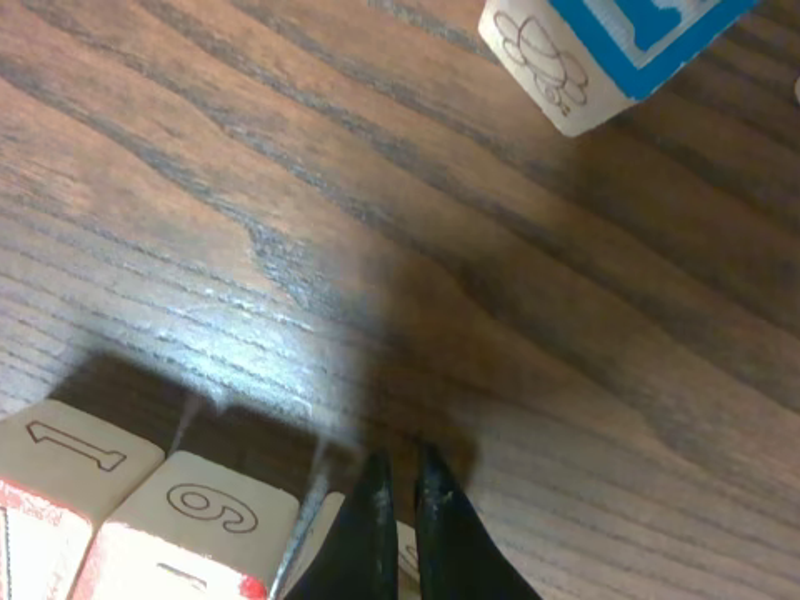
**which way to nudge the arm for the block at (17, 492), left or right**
The lateral correction needed for the block at (17, 492) is to the left.

